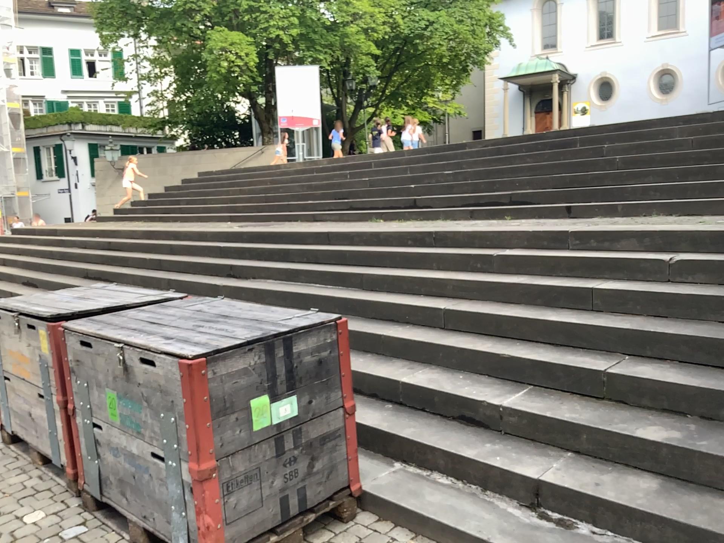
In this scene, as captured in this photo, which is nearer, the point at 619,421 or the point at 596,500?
the point at 596,500

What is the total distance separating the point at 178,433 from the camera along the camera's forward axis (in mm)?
2412

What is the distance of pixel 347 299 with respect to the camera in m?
4.85

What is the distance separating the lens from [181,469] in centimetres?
243

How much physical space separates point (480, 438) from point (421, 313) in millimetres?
1406

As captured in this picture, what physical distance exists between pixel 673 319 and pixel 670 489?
119cm

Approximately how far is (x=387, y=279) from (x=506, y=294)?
110 centimetres

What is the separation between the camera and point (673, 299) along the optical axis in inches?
135

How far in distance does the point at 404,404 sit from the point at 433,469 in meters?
0.59

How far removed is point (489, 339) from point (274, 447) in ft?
5.82

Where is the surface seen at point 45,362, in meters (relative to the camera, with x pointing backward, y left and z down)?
(-3.51, 1.80, 0.52)

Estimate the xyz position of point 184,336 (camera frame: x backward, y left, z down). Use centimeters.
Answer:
(-245, 70, 26)

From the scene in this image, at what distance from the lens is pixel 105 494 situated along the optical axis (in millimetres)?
3088

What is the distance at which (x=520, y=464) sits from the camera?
108 inches

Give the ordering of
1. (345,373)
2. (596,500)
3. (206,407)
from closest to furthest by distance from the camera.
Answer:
(206,407) < (596,500) < (345,373)

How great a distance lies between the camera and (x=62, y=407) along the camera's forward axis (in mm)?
3311

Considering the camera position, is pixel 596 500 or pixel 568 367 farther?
pixel 568 367

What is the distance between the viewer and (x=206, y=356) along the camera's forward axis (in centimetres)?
226

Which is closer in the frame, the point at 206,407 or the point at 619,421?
the point at 206,407

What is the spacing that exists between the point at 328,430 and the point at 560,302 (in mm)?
1928

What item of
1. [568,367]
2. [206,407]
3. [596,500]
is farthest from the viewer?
[568,367]

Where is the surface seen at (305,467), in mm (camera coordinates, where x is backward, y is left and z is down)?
(-2607, 217, 839)

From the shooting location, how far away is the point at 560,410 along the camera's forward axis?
2982 mm
